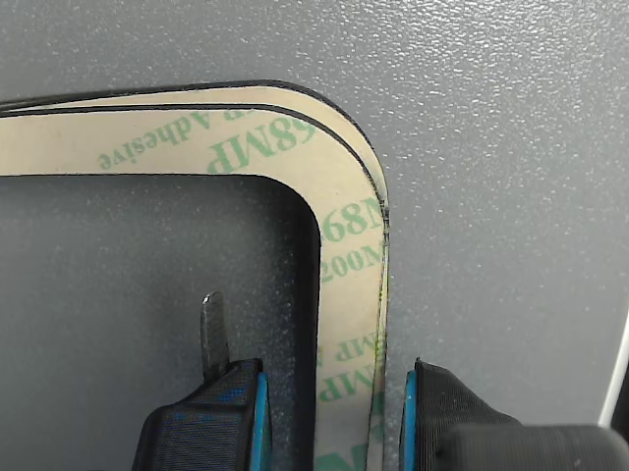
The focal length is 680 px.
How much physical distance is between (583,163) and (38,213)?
12.8 centimetres

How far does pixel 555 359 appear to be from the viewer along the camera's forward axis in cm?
16.6

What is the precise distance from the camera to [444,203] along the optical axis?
148 millimetres

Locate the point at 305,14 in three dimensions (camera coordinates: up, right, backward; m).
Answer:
(0.049, -0.004, -0.131)

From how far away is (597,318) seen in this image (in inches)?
6.37

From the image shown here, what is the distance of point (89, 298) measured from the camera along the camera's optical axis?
0.15 meters

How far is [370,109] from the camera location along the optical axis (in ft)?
0.46

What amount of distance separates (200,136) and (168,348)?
7.1 cm

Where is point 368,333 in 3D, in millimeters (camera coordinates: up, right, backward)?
(-15, 8, -122)

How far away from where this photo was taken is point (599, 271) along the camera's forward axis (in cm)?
15.6

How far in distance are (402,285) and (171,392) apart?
0.211ft

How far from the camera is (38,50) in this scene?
5.15 inches

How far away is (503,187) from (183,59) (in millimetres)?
75

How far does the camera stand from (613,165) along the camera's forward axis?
14.5cm

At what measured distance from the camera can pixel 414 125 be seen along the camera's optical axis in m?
0.14

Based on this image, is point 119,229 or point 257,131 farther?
point 119,229

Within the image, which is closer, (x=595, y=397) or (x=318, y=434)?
(x=318, y=434)

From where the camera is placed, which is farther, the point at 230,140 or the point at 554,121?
the point at 554,121

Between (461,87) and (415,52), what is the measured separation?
0.01 meters

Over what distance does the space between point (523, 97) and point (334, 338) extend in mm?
66

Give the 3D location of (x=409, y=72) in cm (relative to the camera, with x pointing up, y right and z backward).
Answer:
(3.7, 1.7, -13.7)
